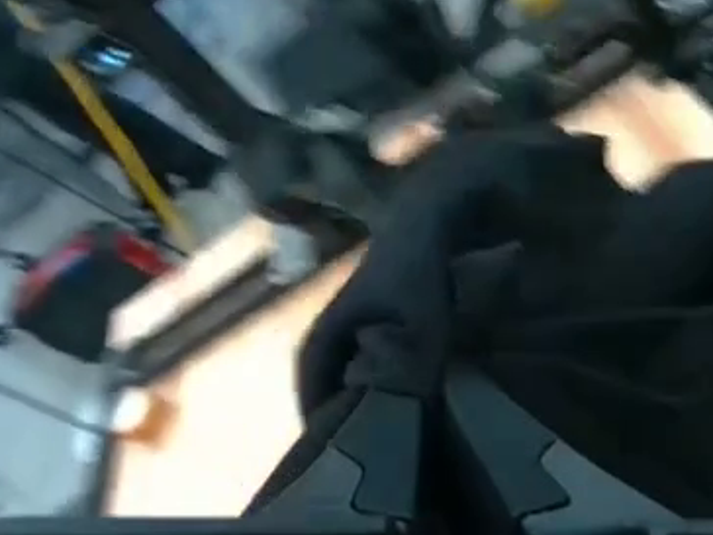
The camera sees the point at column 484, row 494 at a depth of 0.071 m.
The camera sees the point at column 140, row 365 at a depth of 0.780 m.
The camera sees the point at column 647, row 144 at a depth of 0.516 m.
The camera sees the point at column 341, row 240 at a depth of 0.673 m.
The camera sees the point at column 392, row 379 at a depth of 0.092 m.
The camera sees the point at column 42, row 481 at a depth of 2.183 m.
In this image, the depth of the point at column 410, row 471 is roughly 0.067 m.
